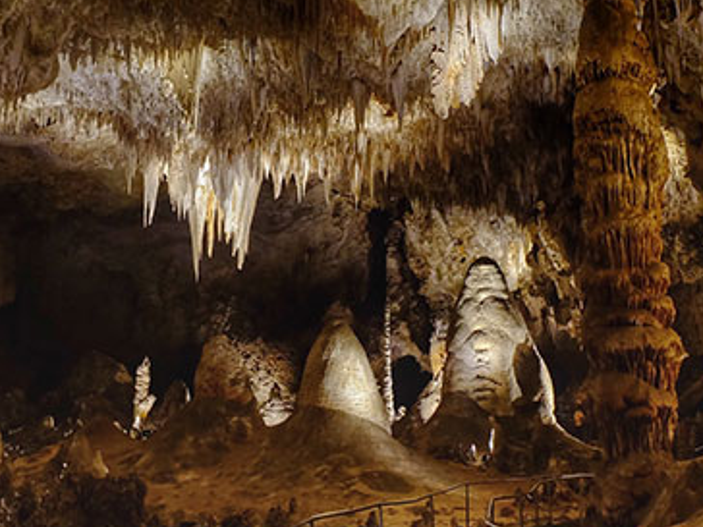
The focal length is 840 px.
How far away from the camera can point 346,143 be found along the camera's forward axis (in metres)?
14.7

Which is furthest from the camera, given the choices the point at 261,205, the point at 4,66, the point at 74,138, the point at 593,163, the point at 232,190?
the point at 261,205

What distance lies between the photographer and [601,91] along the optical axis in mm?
8699

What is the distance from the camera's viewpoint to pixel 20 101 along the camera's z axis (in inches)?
471

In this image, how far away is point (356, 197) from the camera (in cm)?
1844

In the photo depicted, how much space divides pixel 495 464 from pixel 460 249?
5.17m

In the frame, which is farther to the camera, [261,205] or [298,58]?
[261,205]

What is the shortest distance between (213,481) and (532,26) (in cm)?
841

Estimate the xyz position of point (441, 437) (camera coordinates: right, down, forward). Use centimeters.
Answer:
(161, 308, 1497)

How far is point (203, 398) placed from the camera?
15443 millimetres

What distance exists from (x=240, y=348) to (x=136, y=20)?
36.6 feet

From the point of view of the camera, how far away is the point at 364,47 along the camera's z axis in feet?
35.3

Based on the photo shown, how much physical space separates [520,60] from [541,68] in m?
0.47

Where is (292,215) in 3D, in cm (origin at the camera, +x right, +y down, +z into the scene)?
(-136, -114, 1980)

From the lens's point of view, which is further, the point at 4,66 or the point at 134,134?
the point at 134,134

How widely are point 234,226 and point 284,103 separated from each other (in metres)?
2.58

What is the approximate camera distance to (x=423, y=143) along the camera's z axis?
15227 millimetres

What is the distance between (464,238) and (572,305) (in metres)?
2.64

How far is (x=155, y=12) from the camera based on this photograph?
9964 millimetres

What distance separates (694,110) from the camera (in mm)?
12429

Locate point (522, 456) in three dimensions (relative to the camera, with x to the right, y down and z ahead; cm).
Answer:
(286, 320, 1395)

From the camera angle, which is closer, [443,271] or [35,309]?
[443,271]

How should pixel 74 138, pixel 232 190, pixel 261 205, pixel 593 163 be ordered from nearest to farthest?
pixel 593 163
pixel 232 190
pixel 74 138
pixel 261 205
